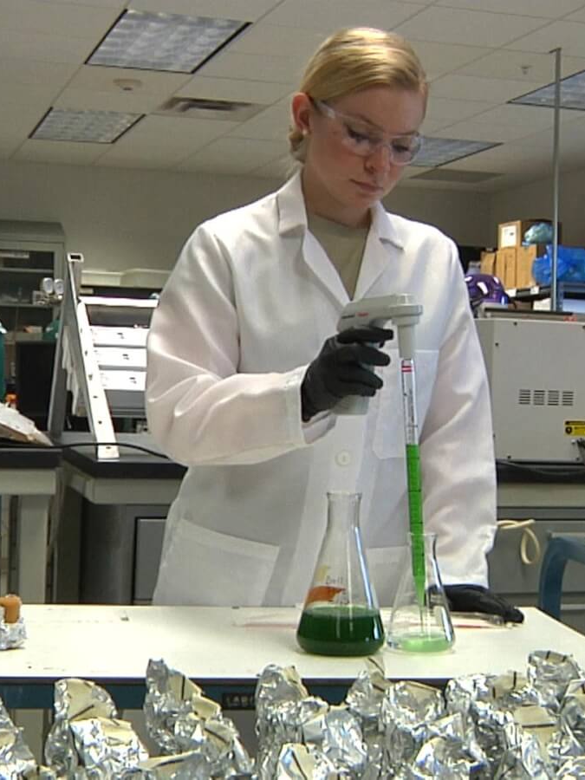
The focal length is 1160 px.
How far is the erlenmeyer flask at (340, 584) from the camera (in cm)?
112.4
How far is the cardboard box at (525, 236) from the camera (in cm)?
676.2
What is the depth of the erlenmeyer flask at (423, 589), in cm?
116.6
